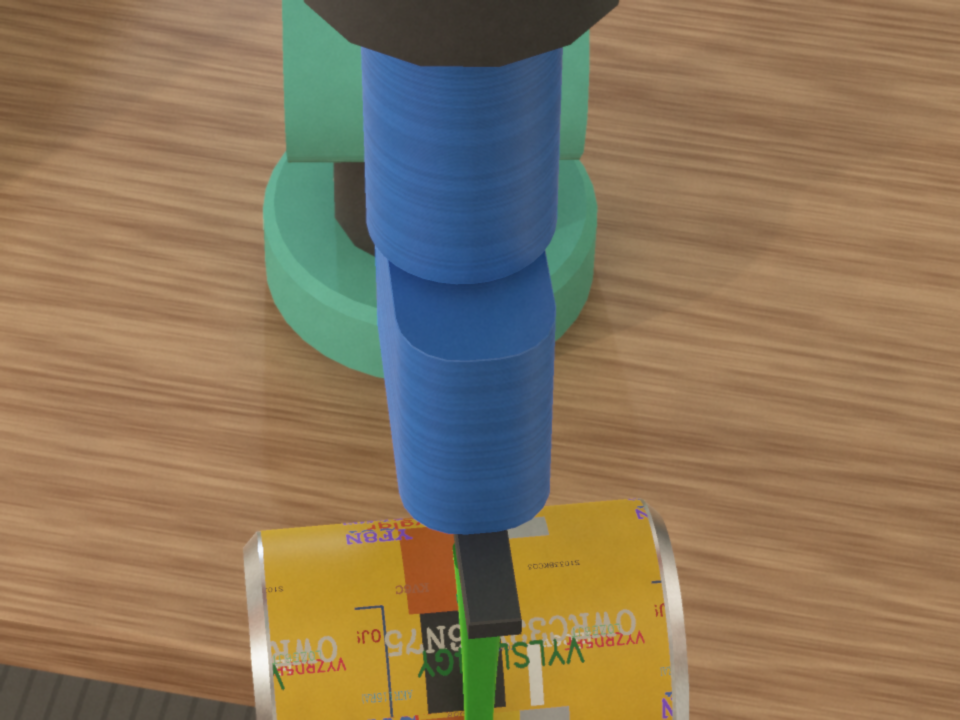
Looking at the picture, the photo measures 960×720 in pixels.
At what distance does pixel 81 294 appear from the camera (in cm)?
107.2

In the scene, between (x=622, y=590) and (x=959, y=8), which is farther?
(x=959, y=8)

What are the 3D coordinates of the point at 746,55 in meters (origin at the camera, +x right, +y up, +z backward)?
(0.104, 0.119, -1.164)

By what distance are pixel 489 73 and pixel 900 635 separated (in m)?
0.424

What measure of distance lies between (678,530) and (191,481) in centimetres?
16.7

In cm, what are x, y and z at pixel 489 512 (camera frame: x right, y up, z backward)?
(0.2, -3.5, -67.7)

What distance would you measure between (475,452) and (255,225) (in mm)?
449

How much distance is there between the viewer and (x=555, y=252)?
104.2 centimetres

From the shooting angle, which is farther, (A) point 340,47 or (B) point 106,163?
(B) point 106,163

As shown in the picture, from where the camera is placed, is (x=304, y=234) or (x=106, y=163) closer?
(x=304, y=234)

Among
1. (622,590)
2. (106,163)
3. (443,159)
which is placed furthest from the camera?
(106,163)

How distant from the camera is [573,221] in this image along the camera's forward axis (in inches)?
41.44

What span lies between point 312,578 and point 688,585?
263 millimetres

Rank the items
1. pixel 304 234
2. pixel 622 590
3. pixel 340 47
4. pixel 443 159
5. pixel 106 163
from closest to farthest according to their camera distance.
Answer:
pixel 443 159 → pixel 622 590 → pixel 340 47 → pixel 304 234 → pixel 106 163

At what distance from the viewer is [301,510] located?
1008mm

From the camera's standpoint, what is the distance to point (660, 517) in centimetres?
77.8

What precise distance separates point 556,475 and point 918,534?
0.125 metres

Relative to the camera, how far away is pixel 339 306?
102.7 centimetres

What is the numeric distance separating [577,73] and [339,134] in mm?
81

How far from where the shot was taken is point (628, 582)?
0.754 metres

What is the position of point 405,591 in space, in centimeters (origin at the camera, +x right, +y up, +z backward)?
(-1.9, -5.9, -75.1)

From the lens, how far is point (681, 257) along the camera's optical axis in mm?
1090

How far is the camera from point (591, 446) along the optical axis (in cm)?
102.9
